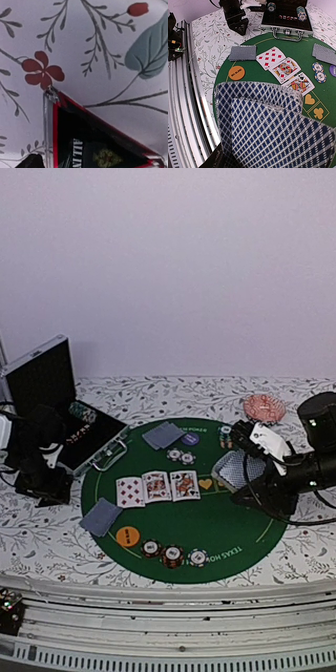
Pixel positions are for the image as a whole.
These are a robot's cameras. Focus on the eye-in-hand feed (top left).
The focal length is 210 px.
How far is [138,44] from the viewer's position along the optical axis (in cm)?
8.2

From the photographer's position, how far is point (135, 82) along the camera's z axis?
0.291 ft

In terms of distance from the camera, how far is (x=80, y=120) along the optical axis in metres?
0.096

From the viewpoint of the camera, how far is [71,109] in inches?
3.77

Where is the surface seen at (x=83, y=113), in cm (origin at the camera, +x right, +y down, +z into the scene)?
(0.0, 1.4, 9.6)

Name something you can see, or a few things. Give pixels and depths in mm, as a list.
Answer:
- triangular marker [98,152]: 99 mm

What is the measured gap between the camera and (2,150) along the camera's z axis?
0.117 metres

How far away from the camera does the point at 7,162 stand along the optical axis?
12.1 centimetres

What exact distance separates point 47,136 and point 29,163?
20 millimetres

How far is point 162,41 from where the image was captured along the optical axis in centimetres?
8.0

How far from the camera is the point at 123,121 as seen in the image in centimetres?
9.7

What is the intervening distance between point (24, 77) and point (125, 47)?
48 millimetres

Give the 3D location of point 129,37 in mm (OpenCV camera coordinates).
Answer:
(18, -19, 82)

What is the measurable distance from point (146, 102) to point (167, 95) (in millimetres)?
10
